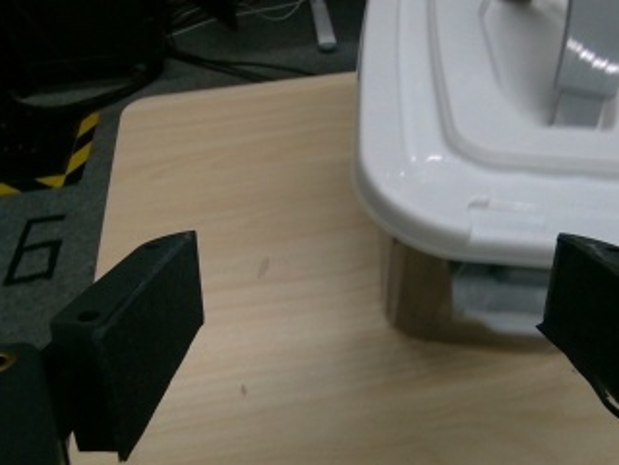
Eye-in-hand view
The camera is separated from the spot at (x=469, y=357) by 9.5 inches.
Of the spot at (x=554, y=417) and the spot at (x=58, y=80), the one farther from the camera is the spot at (x=58, y=80).
Straight-line distance, the spot at (x=58, y=80) to the spot at (x=76, y=293): 34.4 inches.
The spot at (x=76, y=293) sits 41.3 inches from the camera.
